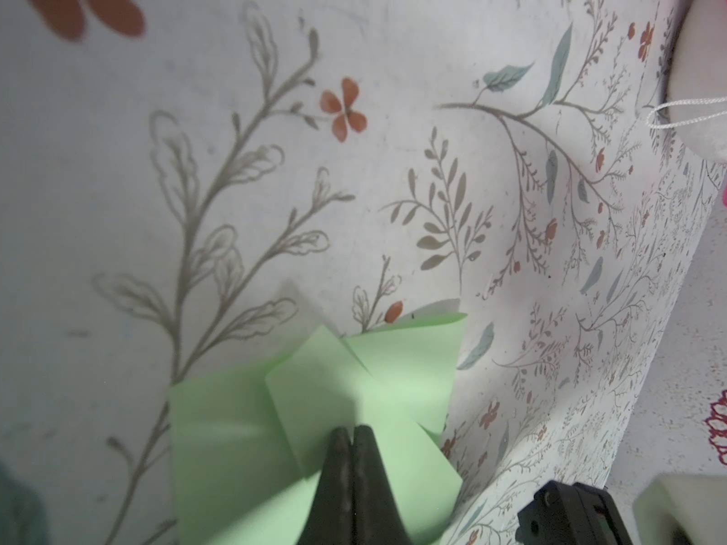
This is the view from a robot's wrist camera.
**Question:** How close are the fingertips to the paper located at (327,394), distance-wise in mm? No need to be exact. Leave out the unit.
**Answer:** 20

